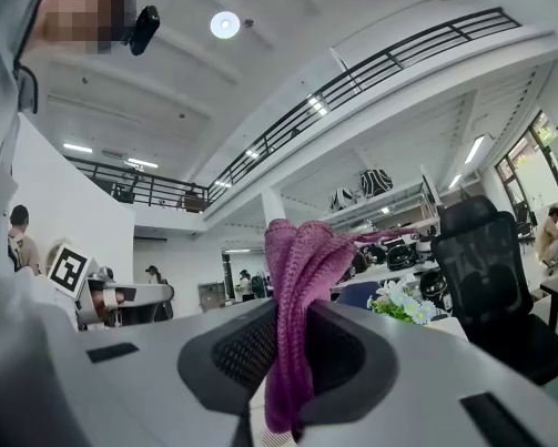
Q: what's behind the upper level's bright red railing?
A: the railing is black, not red
Q: please estimate depth for point x=334, y=213
Measure in m. Number only.
A: 2.0
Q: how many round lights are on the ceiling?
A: there's one round light on the ceiling.
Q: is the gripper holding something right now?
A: yes, a purple cloth
Q: depth of the cloth seen at x=297, y=311
Measure in m. Number only.
A: 0.1
